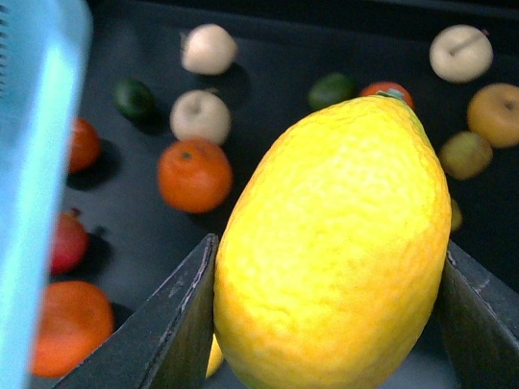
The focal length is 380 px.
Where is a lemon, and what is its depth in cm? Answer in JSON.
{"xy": [333, 234], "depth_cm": 7.7}
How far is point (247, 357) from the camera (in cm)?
8.0
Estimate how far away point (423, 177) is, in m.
0.085
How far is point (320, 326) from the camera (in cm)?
7.4
